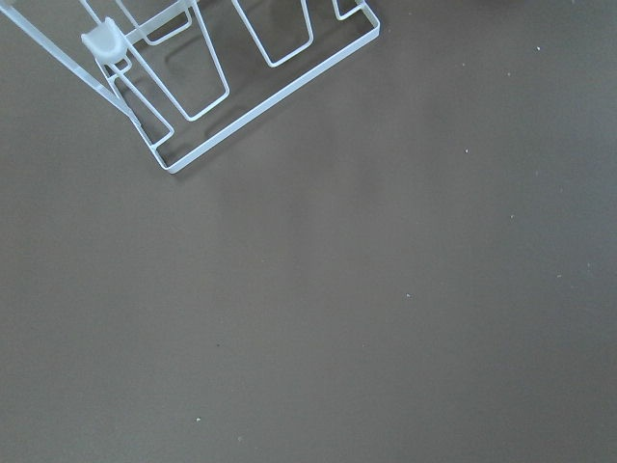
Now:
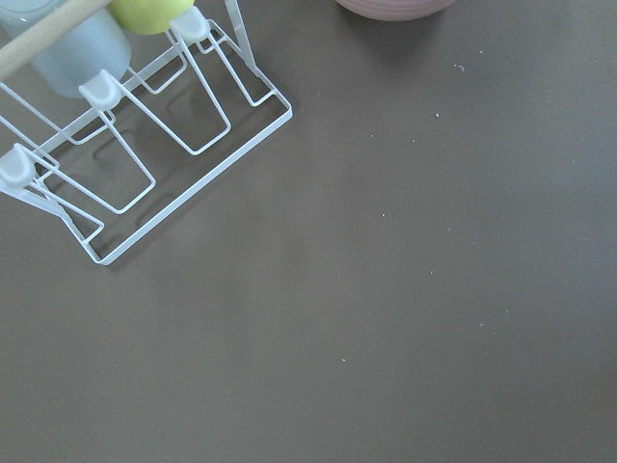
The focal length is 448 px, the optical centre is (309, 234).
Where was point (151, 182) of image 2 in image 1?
[226, 91]
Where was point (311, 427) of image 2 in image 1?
[366, 357]
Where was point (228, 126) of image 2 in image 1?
[310, 39]
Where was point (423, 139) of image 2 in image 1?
[520, 73]
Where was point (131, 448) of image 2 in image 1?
[185, 354]
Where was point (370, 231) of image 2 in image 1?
[450, 166]
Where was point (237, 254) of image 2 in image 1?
[307, 175]
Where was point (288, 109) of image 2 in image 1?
[375, 27]
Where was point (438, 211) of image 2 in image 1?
[526, 153]
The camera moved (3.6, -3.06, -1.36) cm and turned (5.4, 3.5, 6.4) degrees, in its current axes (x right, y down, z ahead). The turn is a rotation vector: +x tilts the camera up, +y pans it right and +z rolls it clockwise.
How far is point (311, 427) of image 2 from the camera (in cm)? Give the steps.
Same point in image 1: (366, 357)
Lens distortion: small
Corrected for the turn = (366, 357) rotated by (-5.4, -3.5, -6.4) degrees = (356, 397)
Parallax in x = 356 - 311 = 45 px
Pixels from centre = 356 - 309 = 47 px
Depth = (focal length × move right - pixels from centre × move ahead) / parallax = (448 × 3.6 - 47 × (-1.36)) / 45 = (1612.8 - (-63.92)) / 45 = 1676.72 / 45 = 37.3 cm
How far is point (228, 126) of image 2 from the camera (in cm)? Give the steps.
Same point in image 1: (310, 39)
Lens distortion: small
Corrected for the turn = (310, 39) rotated by (-5.4, -3.5, -6.4) degrees = (264, 89)
Parallax in y = 89 - 126 = -37 px
Pixels from centre = 89 - 234 = -145 px
Depth = (focal length × move down - pixels from centre × move ahead) / parallax = (448 × (-3.06) - (-145) × (-1.36)) / (-37) = (-1370.88 - 197.2) / (-37) = -1568.08 / (-37) = 42.4 cm
